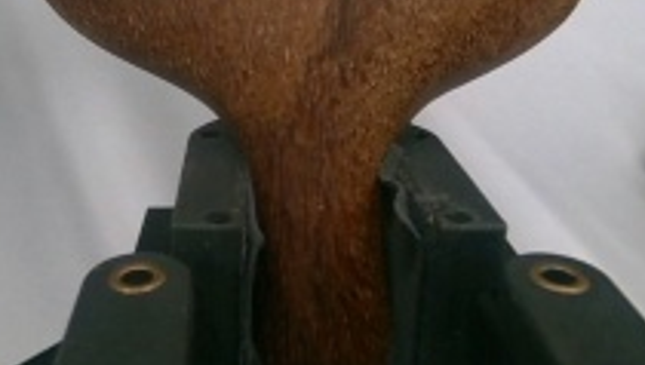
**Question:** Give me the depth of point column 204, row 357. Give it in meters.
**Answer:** The distance between the lens and point column 204, row 357 is 0.073 m.

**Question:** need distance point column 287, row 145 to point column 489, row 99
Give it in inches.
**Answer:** The direct distance between point column 287, row 145 and point column 489, row 99 works out to 8.1 in.

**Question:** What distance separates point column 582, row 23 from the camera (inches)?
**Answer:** Measured from the camera, point column 582, row 23 is 13.0 in away.

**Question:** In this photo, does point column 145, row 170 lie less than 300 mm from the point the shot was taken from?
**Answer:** Yep

